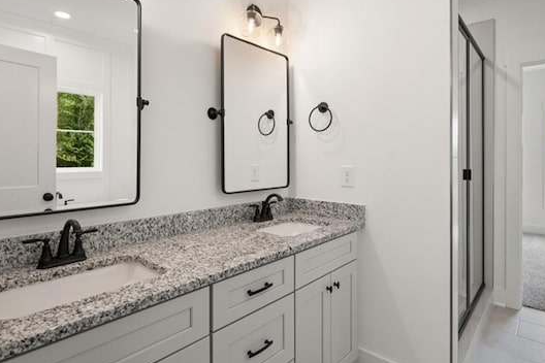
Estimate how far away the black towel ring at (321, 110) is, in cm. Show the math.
Endpoints: (321, 102), (320, 132)
True size ~ 19.5 cm
Size in the image = sqrt((321 - 320)**2 + (132 - 102)**2) = 30 px
Focal length ~ 320 px
Depth = focal length * true size / size in the image = 320 * 19.5 / 30 = 208.0 cm
